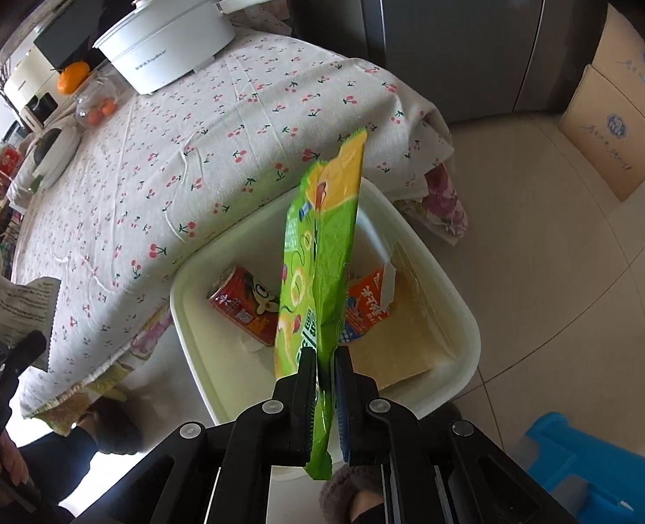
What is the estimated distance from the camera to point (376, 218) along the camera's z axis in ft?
0.808

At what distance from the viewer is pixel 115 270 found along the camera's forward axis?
7.92 inches

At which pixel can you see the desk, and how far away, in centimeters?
(158, 185), 22.8 centimeters

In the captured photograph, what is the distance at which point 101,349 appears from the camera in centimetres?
21.8

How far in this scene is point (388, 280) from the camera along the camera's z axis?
10.31 inches

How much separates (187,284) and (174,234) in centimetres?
6.4

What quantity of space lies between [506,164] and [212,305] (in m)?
0.670

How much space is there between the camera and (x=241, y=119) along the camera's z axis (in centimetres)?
23.2

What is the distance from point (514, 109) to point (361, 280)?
689 millimetres

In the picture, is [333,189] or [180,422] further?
[180,422]

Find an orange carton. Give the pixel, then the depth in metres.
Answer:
(367, 311), 0.304 metres

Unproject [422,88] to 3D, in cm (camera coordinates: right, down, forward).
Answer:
(19.0, -34.3, 41.6)

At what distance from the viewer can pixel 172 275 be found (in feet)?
0.761

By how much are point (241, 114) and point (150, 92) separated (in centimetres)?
32.8

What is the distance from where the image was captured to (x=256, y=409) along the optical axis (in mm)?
73

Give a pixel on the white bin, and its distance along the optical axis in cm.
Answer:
[450, 298], 18.7 cm

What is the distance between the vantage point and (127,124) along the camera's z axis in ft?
1.095

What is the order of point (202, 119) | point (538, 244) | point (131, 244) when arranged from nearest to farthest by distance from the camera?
1. point (131, 244)
2. point (202, 119)
3. point (538, 244)

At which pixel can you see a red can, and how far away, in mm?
(245, 302), 245 mm

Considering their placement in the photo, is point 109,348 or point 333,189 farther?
point 109,348

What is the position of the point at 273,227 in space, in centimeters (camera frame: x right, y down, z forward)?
(-4.9, -3.5, 26.2)
